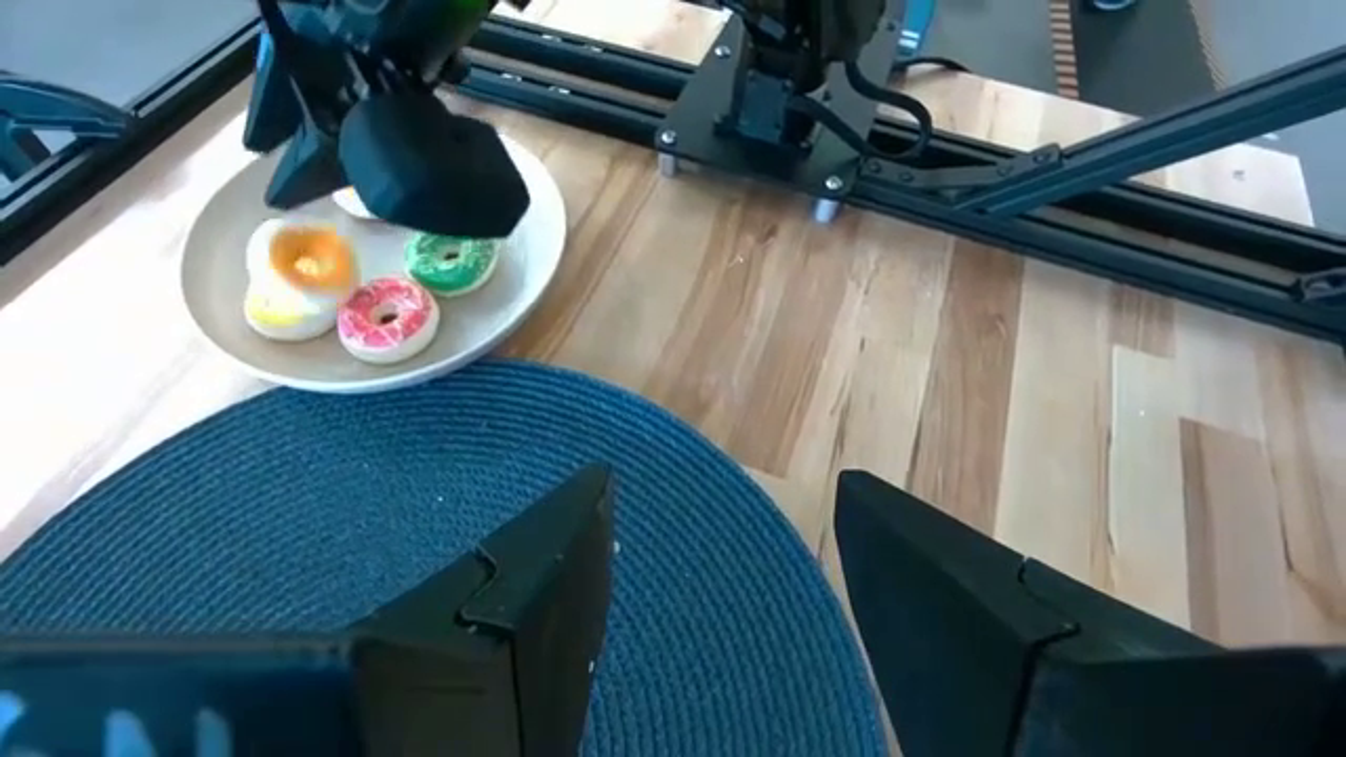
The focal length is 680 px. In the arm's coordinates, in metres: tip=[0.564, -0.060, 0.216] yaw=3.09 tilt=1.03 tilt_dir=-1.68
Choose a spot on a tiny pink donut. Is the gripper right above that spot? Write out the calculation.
Tiny pink donut: at (390, 312)
Spot straight below the gripper: (665, 754)
Offset right in the picture ~ -0.146 m
Offset up in the picture ~ 0.198 m
Picture right, in the arm's axes = (cos(yaw), sin(yaw)) = (cos(3.09), sin(3.09)) = (-0.999, 0.052)
Picture up, in the arm's axes = (-sin(yaw), cos(yaw)) = (-0.052, -0.999)
Move = offset right * picture right + offset up * picture up = -0.146 * (-0.999, 0.052) + 0.198 * (-0.052, -0.999) = (0.136, -0.205) m
Goal = tip + move = (0.564, -0.060) + (0.136, -0.205) = (0.700, -0.265) m
Distance to move = sqrt(0.136**2 + (-0.205)**2) = 0.246 m
Lined up (within 0.02 m)? 0.246 >= 0.02, so no
